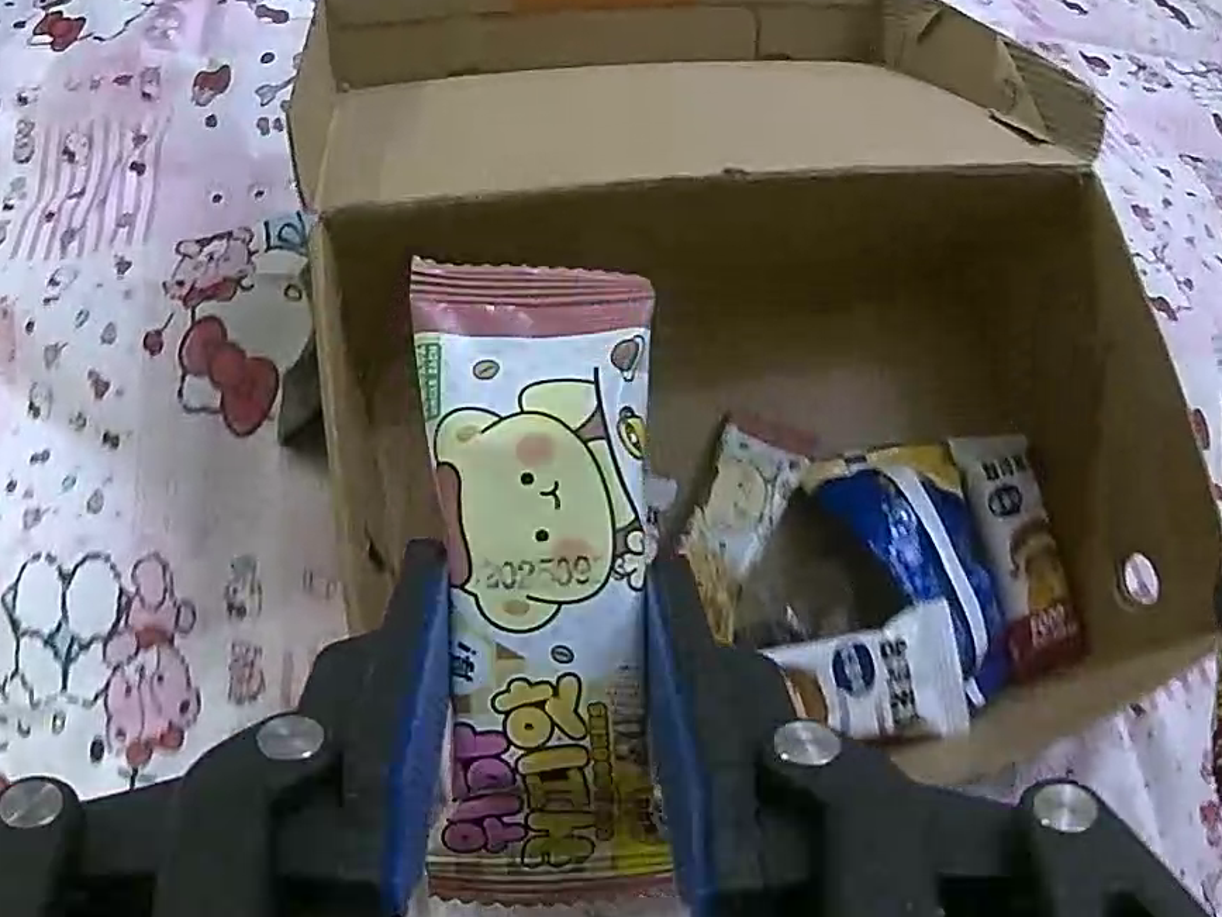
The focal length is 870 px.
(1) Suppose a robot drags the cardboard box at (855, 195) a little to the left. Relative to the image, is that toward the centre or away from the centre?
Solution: Toward the centre.
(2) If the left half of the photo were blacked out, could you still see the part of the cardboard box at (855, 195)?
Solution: Yes.
